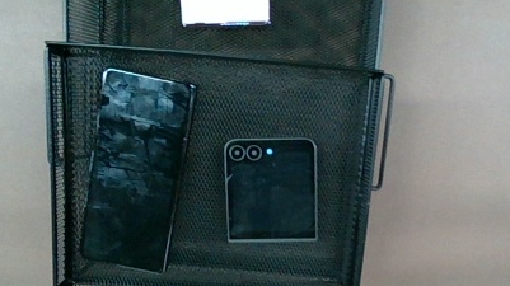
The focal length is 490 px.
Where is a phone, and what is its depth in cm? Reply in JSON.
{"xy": [144, 117], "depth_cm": 40.5}
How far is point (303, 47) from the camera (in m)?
0.499
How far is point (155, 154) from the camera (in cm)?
41.3
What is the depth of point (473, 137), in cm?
52.2
